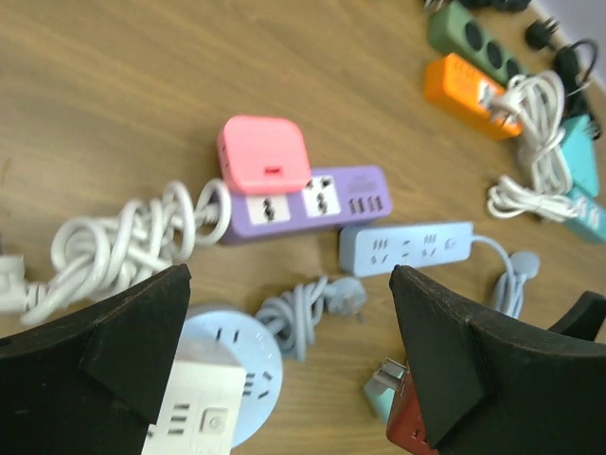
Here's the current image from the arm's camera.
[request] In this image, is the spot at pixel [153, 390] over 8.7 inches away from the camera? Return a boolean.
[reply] False
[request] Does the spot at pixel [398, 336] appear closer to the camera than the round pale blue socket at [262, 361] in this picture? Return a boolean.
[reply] False
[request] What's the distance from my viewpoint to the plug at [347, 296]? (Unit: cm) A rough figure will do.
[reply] Roughly 33 centimeters.
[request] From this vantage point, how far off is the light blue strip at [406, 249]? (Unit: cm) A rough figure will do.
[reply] Roughly 37 centimeters.
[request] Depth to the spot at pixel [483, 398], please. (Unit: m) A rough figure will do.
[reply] Roughly 0.08 meters.
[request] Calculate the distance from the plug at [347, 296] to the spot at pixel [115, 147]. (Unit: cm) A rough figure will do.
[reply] Roughly 22 centimeters.
